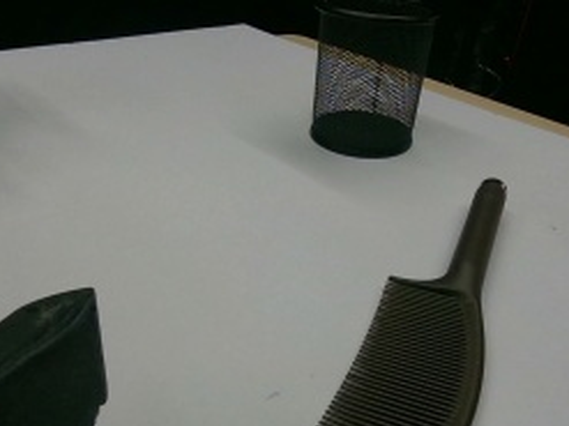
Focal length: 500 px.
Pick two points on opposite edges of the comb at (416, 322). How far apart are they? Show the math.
True size ~ 5.2 cm
Edge pixels: (379, 304), (482, 355)
Size in pixels = sqrt((482 - 379)**2 + (355 - 304)**2) = 115 px
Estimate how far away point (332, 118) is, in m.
0.372
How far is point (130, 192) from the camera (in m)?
0.318
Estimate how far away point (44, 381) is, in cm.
6.6
